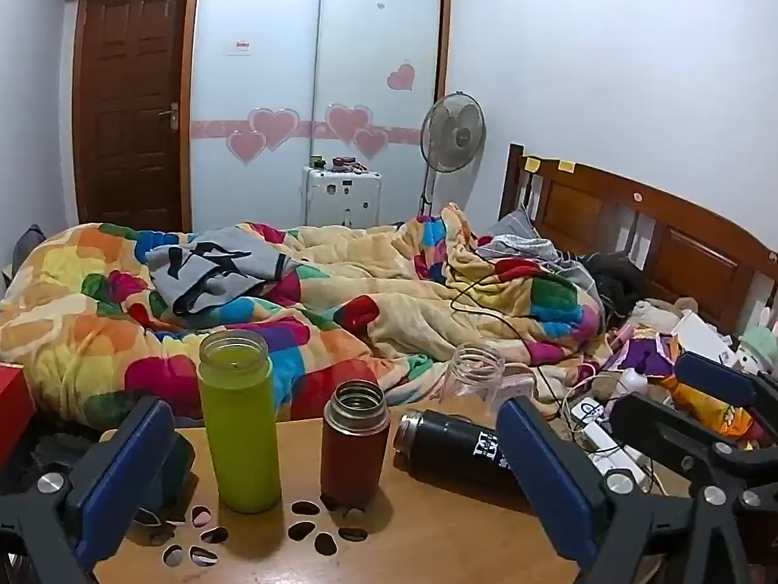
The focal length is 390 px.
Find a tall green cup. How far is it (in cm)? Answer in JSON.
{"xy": [240, 426], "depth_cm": 29.2}
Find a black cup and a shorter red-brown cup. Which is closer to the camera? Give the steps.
Black cup: pixel (453, 451), depth ≈ 37.2 cm
Shorter red-brown cup: pixel (356, 444), depth ≈ 31.8 cm
Compare the depths: 31.8 < 37.2
Closer: shorter red-brown cup
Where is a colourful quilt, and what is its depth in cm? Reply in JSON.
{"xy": [270, 310], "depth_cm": 80.5}
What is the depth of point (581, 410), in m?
0.74
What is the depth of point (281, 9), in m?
1.79
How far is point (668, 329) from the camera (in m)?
0.82
